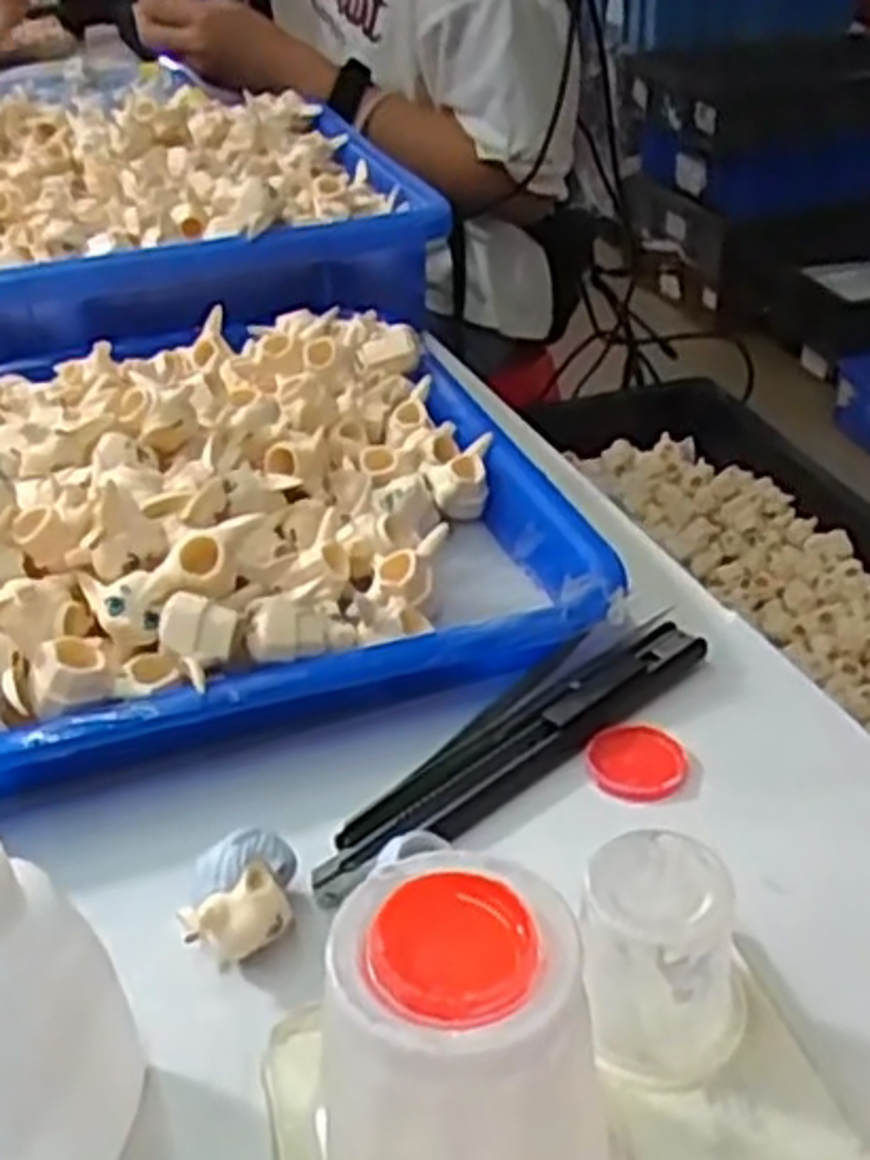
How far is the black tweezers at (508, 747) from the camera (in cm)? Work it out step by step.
Opposite edges: (312, 894), (689, 631)
Actual span parallel to the image plane ~ 12.3 cm
Span in the image = sqrt((689 - 312)**2 + (894 - 631)**2) = 460 px
Focal length ~ 1210 px
Depth = focal length * actual span / span in the image = 1210 * 12.3 / 460 = 32.4 cm
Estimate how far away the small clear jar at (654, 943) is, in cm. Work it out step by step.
Opposite edges: (647, 829), (675, 1088)
Actual span parallel to the image plane ~ 5.1 cm
Span in the image = sqrt((675 - 647)**2 + (1088 - 829)**2) = 261 px
Depth = focal length * actual span / span in the image = 1210 * 5.1 / 261 = 23.6 cm
